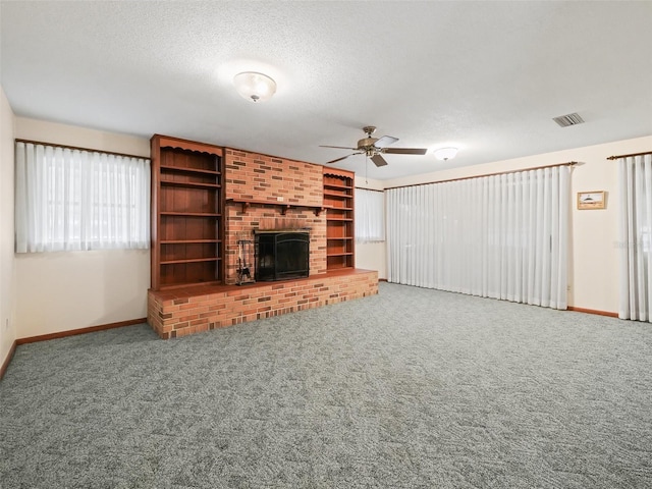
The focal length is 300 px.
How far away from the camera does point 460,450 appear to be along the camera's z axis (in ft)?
5.60

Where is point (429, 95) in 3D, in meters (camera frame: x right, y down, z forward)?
(0.99, -1.43, 2.92)

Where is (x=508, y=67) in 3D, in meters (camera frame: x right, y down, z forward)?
(1.45, -1.40, 2.42)

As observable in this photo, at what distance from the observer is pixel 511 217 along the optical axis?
211 inches

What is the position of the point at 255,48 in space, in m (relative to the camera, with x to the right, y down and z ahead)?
(-0.50, -1.38, 2.14)

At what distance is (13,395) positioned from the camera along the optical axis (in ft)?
7.53

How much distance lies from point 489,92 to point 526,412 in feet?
8.81

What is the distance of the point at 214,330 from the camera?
3828 millimetres

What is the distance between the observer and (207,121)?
11.9 feet

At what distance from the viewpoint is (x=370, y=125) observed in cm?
368

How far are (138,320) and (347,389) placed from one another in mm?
3318

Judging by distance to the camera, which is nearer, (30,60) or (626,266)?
(30,60)

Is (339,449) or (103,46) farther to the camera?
(103,46)

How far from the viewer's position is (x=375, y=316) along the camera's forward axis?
443 cm

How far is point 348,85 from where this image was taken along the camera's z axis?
269 centimetres

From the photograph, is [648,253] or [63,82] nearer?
[63,82]

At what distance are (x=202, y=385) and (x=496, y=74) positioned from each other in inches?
138

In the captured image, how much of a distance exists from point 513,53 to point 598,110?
1.85m

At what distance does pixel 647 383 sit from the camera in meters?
2.48

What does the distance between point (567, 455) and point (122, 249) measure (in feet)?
15.9

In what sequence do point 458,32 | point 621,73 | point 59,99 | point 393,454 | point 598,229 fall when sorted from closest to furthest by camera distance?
point 393,454 < point 458,32 < point 621,73 < point 59,99 < point 598,229

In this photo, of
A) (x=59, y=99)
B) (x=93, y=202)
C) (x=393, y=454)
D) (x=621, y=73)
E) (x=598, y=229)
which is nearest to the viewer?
(x=393, y=454)

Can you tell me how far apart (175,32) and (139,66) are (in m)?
0.64
